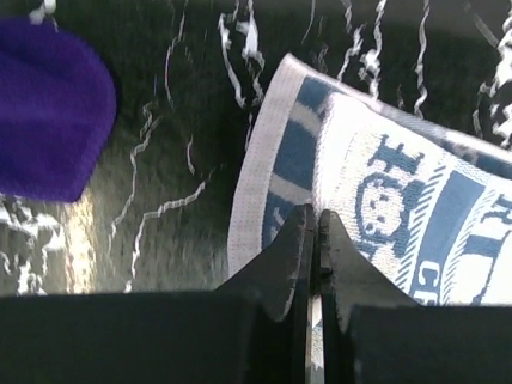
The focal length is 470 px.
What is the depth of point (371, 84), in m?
0.25
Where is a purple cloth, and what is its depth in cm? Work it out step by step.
Pixel: (26, 93)
Edge pixels: (23, 196), (29, 22)
Apparent size = sqrt((29 - 23)^2 + (196 - 22)^2) = 174 px
True size ≈ 7.4 cm
Distance from the camera = focal length * true size / apparent size = 470 * 7.4 / 174 = 20.0 cm
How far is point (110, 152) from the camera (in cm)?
21.7
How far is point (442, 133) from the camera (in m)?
0.27
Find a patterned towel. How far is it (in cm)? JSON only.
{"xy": [464, 224], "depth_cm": 25.5}
